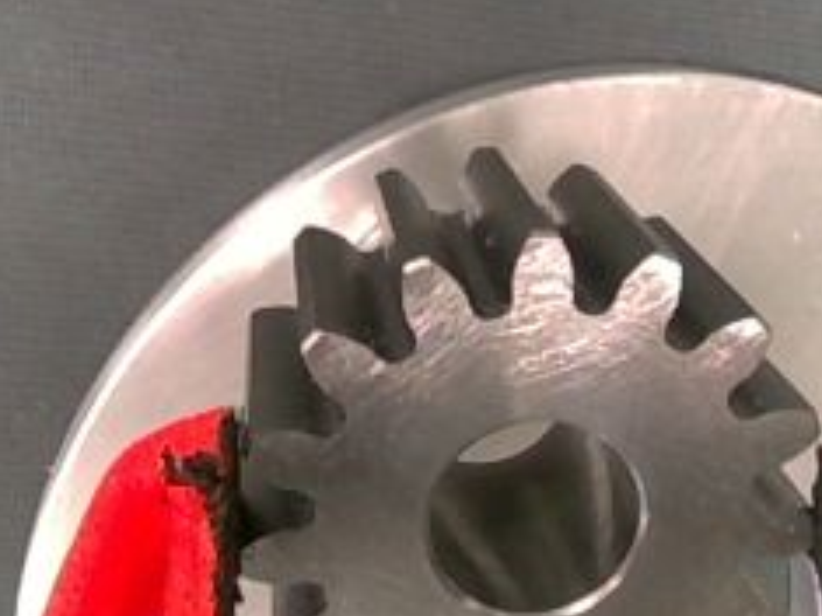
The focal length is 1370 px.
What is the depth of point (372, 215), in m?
0.147
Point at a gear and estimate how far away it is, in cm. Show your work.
Pixel: (456, 561)
Edge pixels: (250, 454), (785, 476)
Size in pixels = sqrt((785 - 250)^2 + (476 - 454)^2) = 535 px
Actual size ≈ 3.9 cm
Distance = focal length * actual size / size in pixels = 1370 * 3.9 / 535 = 10.0 cm
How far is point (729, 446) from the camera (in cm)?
9.5
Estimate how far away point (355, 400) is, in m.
0.092
